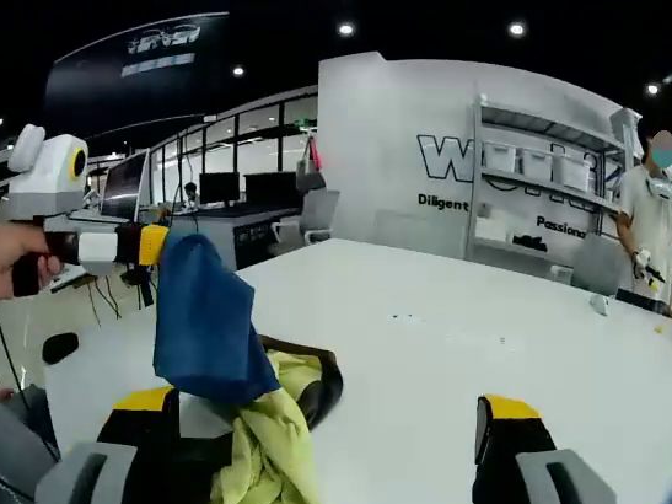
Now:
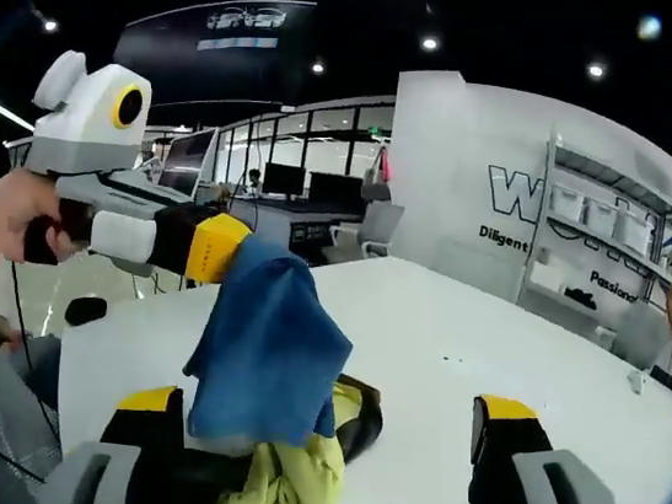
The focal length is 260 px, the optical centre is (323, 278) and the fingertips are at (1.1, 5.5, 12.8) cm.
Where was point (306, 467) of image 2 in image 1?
[270, 428]
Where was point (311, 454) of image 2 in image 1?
[272, 415]
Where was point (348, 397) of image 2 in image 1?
[309, 366]
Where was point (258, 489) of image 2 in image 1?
[243, 458]
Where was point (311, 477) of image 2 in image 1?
[276, 435]
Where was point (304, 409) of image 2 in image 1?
[236, 362]
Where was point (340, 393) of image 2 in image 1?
[302, 364]
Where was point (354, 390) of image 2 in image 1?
[313, 358]
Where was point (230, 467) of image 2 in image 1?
[216, 444]
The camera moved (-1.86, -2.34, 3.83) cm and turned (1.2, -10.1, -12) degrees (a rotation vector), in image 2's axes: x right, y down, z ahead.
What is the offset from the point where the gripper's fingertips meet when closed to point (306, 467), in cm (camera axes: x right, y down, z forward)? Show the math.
Match in image 1: (270, 428)
Lens distortion: too large to triangulate
Depth ≈ 16.5 cm
Right of the camera ≈ -1.4 cm
Down from the camera ≈ 15.0 cm
Offset = (right, down, depth) - fingertips = (-1.4, 15.0, 16.5) - (1.1, 5.5, 12.8) = (-2.5, 9.5, 3.7) cm
Is that point where the fingertips would close? no
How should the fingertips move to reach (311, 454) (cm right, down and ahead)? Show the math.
Match in image 1: (272, 415)
Lens distortion: too large to triangulate
Depth ≈ 17.1 cm
Right of the camera ≈ -1.0 cm
Down from the camera ≈ 13.9 cm
Offset = (right, down, depth) - fingertips = (-1.0, 13.9, 17.1) - (1.1, 5.5, 12.8) = (-2.1, 8.4, 4.3) cm
Is that point where the fingertips would close? no
